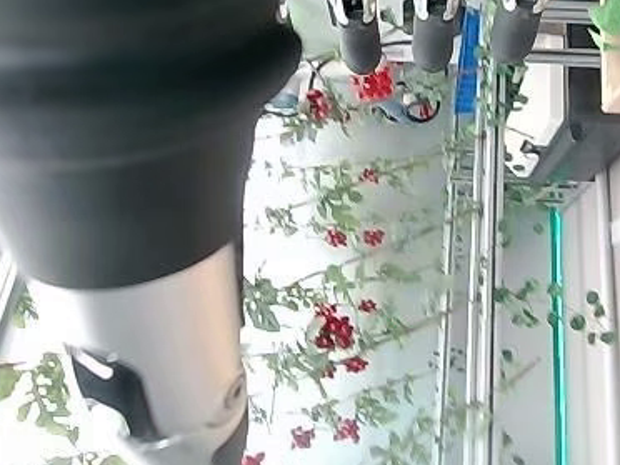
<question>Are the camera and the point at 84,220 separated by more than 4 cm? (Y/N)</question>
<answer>Y</answer>
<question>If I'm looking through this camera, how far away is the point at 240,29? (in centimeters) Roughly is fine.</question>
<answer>8 cm</answer>
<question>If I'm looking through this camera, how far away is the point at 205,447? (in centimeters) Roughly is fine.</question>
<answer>12 cm</answer>
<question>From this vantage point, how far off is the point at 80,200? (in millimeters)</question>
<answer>83 mm</answer>
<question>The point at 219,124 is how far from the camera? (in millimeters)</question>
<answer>82 mm</answer>
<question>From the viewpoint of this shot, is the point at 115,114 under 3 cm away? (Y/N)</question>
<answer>N</answer>
